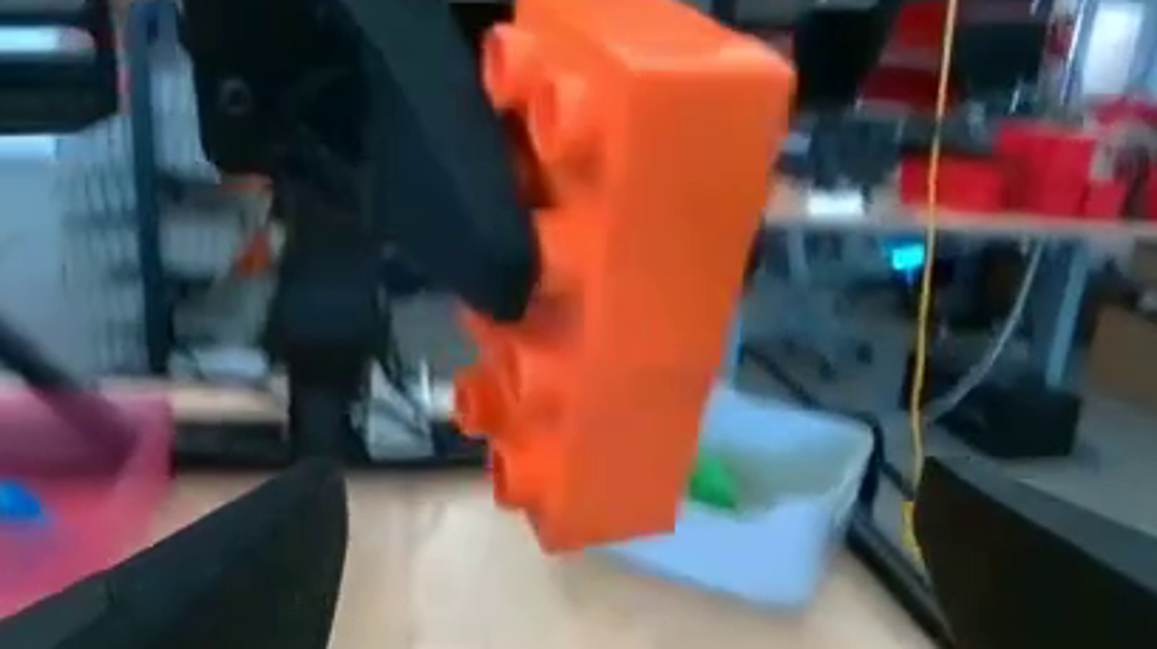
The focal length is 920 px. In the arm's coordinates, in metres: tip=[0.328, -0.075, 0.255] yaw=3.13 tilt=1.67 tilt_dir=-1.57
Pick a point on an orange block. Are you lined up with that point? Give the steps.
Orange block: at (642, 94)
Spot straight below the gripper: (632, 490)
Offset right in the picture ≈ -0.003 m
Offset up in the picture ≈ -0.006 m, ignoring height (the point only appears above the landing spot because of the viewpoint)
Picture right, in the arm's axes = (cos(yaw), sin(yaw)) = (cos(3.13), sin(3.13)) = (-1.000, 0.012)
Picture up, in the arm's axes = (-sin(yaw), cos(yaw)) = (-0.012, -1.000)
Move = offset right · picture right + offset up · picture up = -0.003 · (-1.000, 0.012) + (-0.006) · (-0.012, -1.000) = (0.003, 0.006) m
Goal = tip + move = (0.328, -0.075) + (0.003, 0.006) = (0.331, -0.069) m
Length of the move = √(0.003² + 0.006²) = 0.007 m
Lined up (within 0.02 m)? 0.007 < 0.02, so yes
